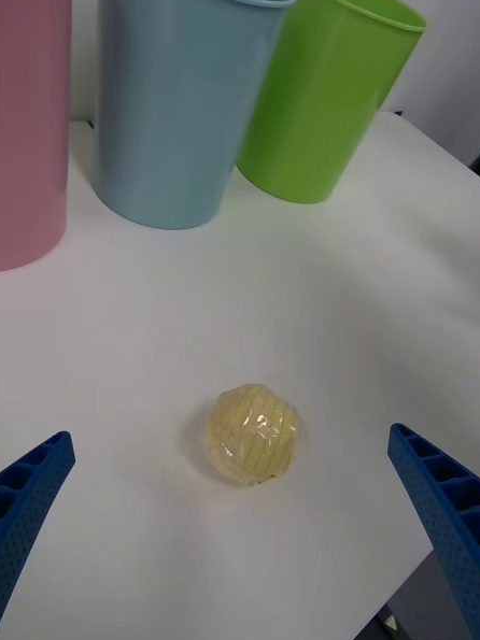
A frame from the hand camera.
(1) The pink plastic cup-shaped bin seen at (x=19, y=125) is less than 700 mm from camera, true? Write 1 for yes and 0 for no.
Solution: 1
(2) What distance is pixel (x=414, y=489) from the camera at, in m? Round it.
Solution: 0.12 m, roughly.
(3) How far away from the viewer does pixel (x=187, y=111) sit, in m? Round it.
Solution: Pixel (x=187, y=111) sits about 0.36 m away.
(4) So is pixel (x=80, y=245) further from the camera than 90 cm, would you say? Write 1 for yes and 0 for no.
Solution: 0
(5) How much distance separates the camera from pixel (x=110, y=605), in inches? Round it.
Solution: It's 10 in away.
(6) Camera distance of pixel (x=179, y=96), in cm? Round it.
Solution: I'd estimate 35 cm.
